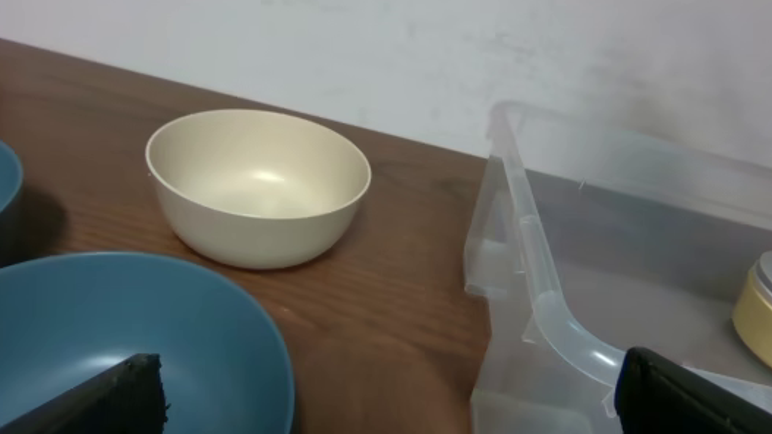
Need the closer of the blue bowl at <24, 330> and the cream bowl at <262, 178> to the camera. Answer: The blue bowl
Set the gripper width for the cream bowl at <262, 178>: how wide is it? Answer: About 14.9 cm
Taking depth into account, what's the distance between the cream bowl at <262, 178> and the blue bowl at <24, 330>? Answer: About 22.9 cm
